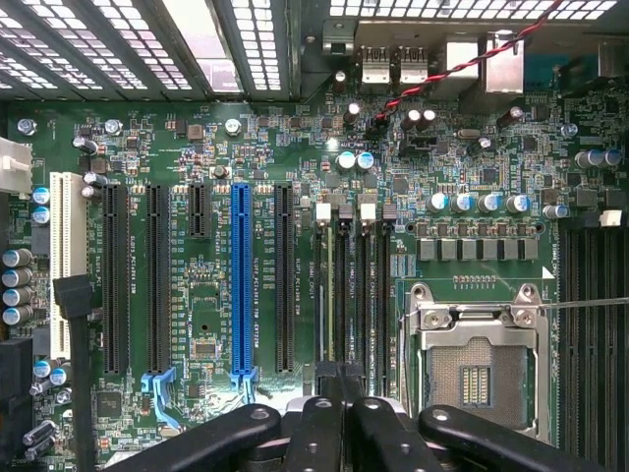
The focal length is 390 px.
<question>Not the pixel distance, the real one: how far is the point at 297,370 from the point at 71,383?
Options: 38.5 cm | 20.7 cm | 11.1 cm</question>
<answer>11.1 cm</answer>
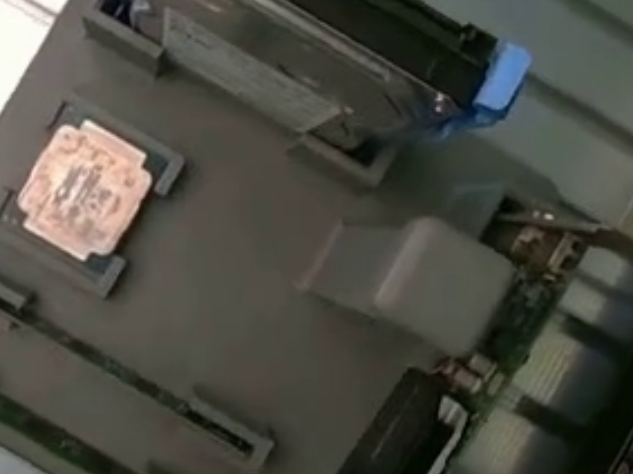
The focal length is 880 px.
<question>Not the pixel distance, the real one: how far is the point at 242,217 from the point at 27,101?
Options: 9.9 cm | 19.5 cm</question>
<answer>9.9 cm</answer>
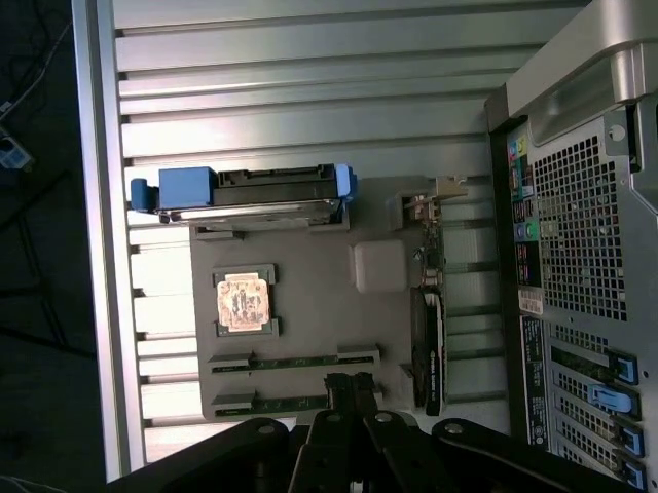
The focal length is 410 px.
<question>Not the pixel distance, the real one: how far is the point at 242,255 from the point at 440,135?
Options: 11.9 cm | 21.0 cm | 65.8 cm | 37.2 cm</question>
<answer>21.0 cm</answer>
